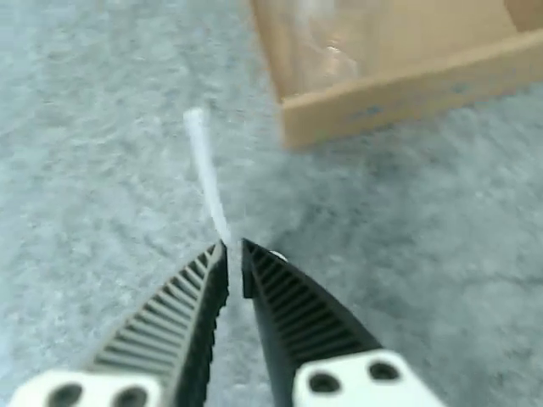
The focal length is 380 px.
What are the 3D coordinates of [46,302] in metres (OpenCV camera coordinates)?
(-0.125, 0.053, 0.214)

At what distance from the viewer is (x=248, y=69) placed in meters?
0.227

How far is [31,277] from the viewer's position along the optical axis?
0.218 m

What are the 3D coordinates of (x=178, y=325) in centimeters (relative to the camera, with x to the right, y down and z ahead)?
(-2.3, 3.0, 9.6)

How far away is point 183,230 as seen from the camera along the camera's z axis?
0.212 metres

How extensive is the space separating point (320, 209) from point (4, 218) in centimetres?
18.6

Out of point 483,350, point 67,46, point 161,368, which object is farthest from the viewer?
point 67,46

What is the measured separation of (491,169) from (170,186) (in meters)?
0.172

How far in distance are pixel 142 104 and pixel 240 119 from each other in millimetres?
62

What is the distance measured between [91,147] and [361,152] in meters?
0.159

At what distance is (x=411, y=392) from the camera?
7.1 cm

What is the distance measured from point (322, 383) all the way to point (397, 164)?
151 mm

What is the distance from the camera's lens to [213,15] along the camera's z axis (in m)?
0.239

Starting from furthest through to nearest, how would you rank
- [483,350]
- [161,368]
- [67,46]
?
[67,46] > [483,350] > [161,368]

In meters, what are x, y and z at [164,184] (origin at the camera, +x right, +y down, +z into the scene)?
(-0.061, -0.012, 0.219)

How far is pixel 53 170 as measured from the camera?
0.230 meters

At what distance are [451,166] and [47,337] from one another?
0.235 m

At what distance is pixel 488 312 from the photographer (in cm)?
18.5

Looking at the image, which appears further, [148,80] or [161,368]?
[148,80]

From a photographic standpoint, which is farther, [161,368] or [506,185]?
[506,185]

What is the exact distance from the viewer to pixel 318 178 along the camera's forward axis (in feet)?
0.683

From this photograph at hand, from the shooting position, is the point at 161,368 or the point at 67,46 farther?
the point at 67,46

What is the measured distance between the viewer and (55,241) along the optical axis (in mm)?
220
